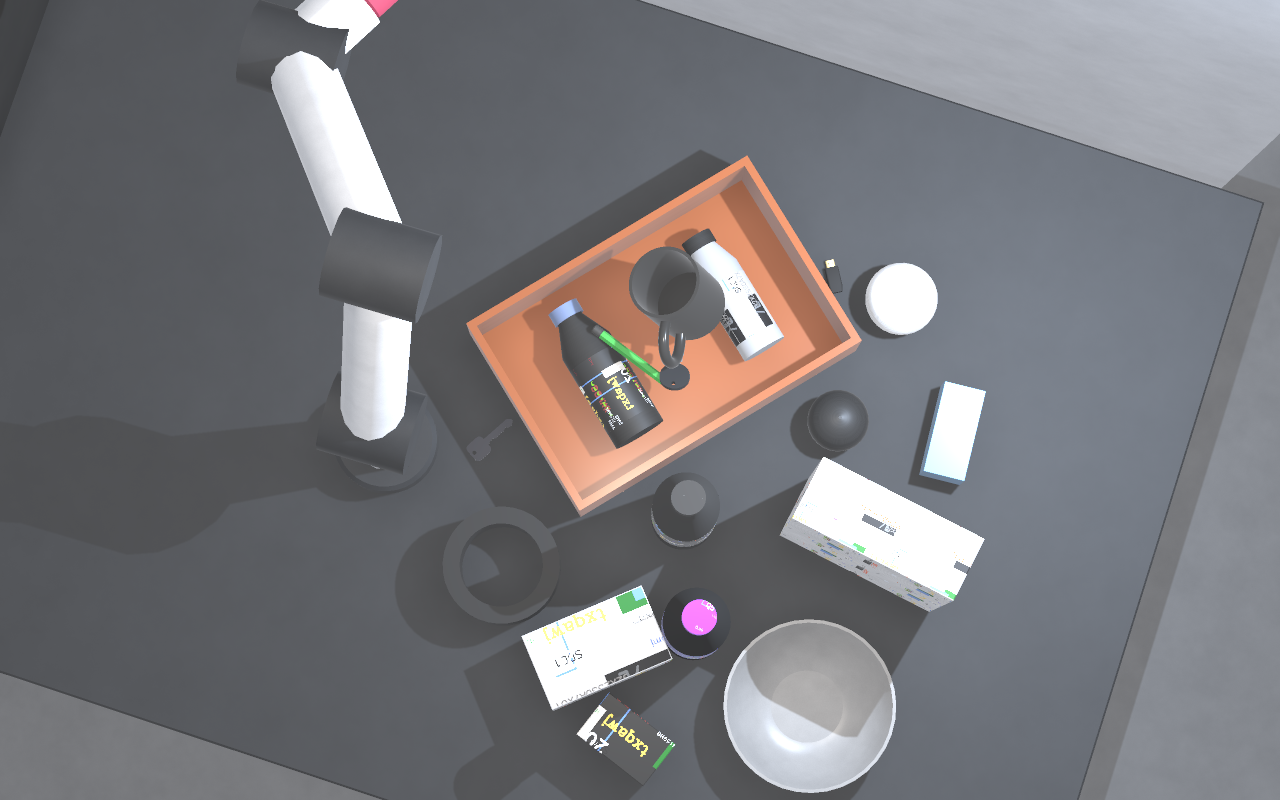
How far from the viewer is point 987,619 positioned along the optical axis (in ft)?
9.57

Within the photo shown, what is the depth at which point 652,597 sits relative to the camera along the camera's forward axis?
2.92 meters

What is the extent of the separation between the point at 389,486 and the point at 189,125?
0.40m

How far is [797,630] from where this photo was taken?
2880 mm

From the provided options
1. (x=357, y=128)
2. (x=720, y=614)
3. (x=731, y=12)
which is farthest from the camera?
(x=731, y=12)

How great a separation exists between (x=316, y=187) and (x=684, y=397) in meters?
0.54

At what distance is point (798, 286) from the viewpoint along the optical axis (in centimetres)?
294.7

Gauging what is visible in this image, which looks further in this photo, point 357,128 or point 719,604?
point 719,604

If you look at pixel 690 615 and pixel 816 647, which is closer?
pixel 690 615

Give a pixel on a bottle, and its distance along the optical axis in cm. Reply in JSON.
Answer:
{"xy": [684, 510], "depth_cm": 269.4}

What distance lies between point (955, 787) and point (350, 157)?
85.1 cm

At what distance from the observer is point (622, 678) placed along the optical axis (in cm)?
284.5

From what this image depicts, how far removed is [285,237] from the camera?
9.685 feet

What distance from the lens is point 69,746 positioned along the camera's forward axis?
3.71m

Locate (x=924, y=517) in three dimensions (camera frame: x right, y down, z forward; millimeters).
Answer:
(245, 101, 2710)

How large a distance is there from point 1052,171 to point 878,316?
0.23 metres

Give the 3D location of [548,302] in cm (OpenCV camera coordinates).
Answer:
(-8.6, -9.1, 294.4)

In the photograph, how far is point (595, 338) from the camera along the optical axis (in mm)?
2891

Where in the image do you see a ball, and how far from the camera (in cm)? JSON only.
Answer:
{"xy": [838, 420], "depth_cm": 287.9}
